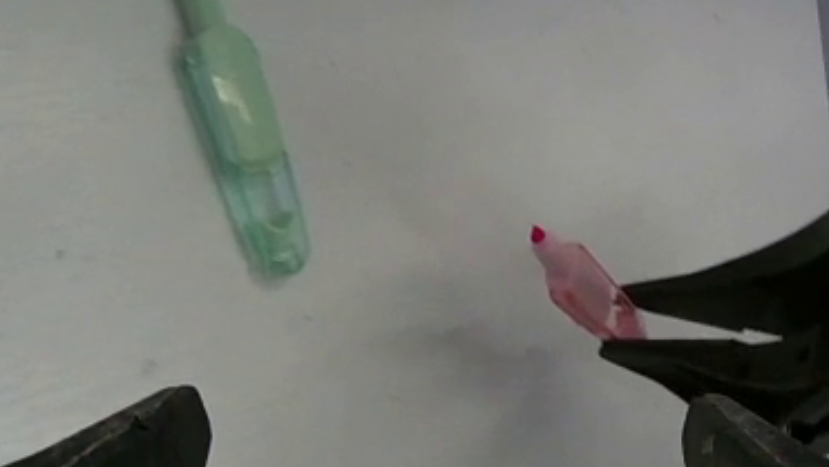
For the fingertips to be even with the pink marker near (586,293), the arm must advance 5.9 in.
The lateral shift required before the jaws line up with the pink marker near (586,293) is 2.0 in to the right.
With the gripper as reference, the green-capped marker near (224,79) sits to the left.
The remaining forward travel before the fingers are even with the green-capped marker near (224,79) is 6.5 in.
